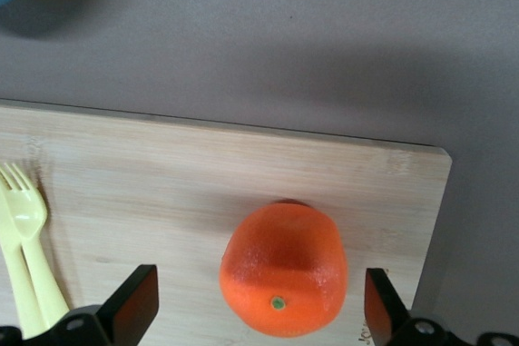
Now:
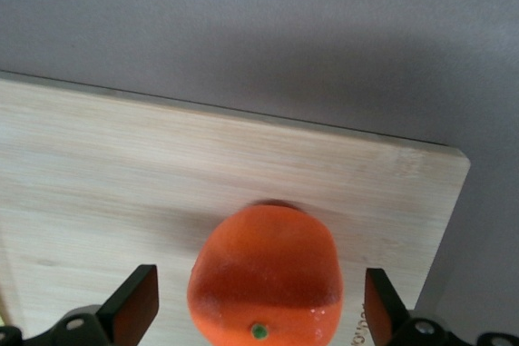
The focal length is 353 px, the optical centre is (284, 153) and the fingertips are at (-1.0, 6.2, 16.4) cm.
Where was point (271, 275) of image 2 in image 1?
[285, 259]
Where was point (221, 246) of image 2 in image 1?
[244, 238]
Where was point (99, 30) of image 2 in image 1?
[140, 68]
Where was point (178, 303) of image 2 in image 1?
[211, 292]
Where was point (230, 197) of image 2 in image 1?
[250, 198]
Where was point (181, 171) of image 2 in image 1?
[209, 178]
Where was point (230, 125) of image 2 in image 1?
[247, 139]
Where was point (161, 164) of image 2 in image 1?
[193, 174]
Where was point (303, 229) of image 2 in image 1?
[312, 223]
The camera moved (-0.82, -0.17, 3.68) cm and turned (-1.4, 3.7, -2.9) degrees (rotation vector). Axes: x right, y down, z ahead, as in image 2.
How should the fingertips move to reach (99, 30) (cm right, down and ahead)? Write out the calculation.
In image 1: (140, 68)
Lens distortion: small
Without the rotation = (140, 68) rotated by (1.4, -3.7, 2.9) degrees = (117, 48)
Parallax in x = 117 - 99 = 18 px
Pixels from centre = 117 - 284 = -167 px
Depth = (focal length * move right - pixels from centre * move ahead) / parallax = (353 * (-0.82) - (-167) * 3.68) / 18 = (-289.46 - (-614.56)) / 18 = 325.1 / 18 = 18.1 cm
Right of the camera = (x - centre x) * depth / focal length = (99 - 284) * 18.1 / 353 = -9.5 cm
Down from the camera = (y - centre y) * depth / focal length = (30 - 153) * 18.1 / 353 = -6.3 cm
From the fingertips = (right, down, depth) - fingertips = (-9.5, -6.3, 18.1) - (-1.0, 6.2, 16.4) = (-8.5, -12.5, 1.7) cm
Would the fingertips close on that exact spot? no
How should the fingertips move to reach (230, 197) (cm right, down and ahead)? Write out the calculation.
In image 1: (250, 198)
Lens distortion: small
Without the rotation = (250, 198) rotated by (1.4, -3.7, 2.9) degrees = (225, 187)
Parallax in y = 187 - 197 = -10 px
Pixels from centre = 187 - 153 = 34 px
Depth = (focal length * move down - pixels from centre * move ahead) / parallax = (353 * (-0.17) - 34 * 3.68) / (-10) = (-60.01 - 125.12) / (-10) = -185.13 / (-10) = 18.5 cm
Right of the camera = (x - centre x) * depth / focal length = (230 - 284) * 18.5 / 353 = -2.8 cm
Down from the camera = (y - centre y) * depth / focal length = (197 - 153) * 18.5 / 353 = 2.3 cm
From the fingertips = (right, down, depth) - fingertips = (-2.8, 2.3, 18.5) - (-1.0, 6.2, 16.4) = (-1.8, -3.9, 2.1) cm
Would the fingertips close on that exact spot? no
